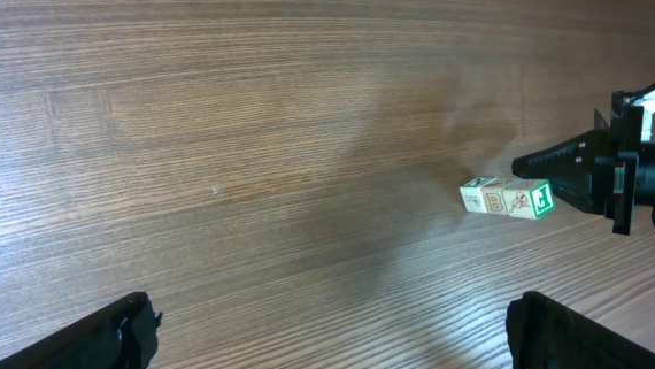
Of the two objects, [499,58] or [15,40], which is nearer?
[15,40]

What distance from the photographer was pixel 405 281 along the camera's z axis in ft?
1.265

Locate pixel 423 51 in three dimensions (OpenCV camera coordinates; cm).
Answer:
(10.3, -14.3, 39.5)

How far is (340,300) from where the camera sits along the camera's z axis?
358 mm

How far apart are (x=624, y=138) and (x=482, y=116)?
0.507 feet

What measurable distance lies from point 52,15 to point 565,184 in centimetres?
43.8

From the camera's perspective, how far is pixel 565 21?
1.583 ft

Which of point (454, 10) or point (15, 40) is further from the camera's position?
point (454, 10)

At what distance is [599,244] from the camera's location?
50.6 centimetres

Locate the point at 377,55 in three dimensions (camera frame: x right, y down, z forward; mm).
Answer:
(51, -130, 374)

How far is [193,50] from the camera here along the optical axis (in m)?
0.309

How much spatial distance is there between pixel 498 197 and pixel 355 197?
0.144 m

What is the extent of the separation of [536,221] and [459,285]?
0.461 ft

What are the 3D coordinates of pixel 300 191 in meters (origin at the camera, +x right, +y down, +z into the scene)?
(-0.025, 0.006, 0.344)

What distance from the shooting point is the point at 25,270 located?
26.7 cm

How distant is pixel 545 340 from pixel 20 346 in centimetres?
33.2

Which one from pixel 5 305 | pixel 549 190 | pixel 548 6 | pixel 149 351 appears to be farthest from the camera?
pixel 548 6

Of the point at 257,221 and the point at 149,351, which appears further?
the point at 257,221

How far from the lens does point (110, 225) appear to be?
28.7 cm

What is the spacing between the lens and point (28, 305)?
0.879ft

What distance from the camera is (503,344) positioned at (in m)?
0.437

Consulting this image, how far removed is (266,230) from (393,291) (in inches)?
5.83

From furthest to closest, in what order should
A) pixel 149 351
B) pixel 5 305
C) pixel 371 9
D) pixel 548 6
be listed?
pixel 548 6 → pixel 371 9 → pixel 5 305 → pixel 149 351
